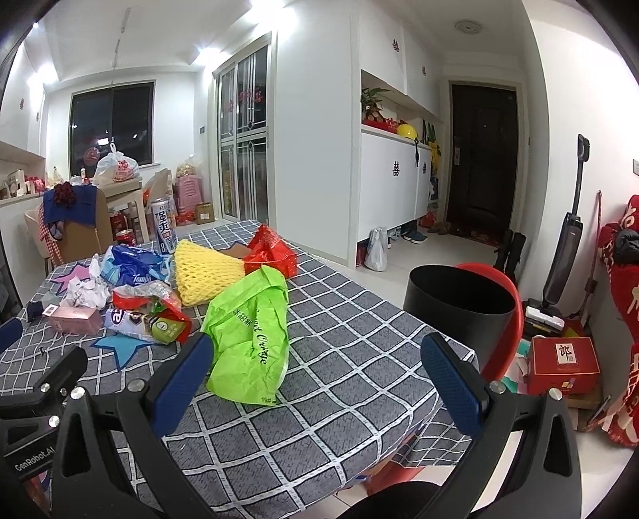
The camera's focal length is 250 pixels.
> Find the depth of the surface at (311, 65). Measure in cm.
141.2
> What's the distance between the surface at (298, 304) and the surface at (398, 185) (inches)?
73.9
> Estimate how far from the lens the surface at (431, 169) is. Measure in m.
2.459
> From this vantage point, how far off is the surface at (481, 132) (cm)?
232.5
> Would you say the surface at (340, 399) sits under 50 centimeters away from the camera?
yes
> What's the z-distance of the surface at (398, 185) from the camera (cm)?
194.3
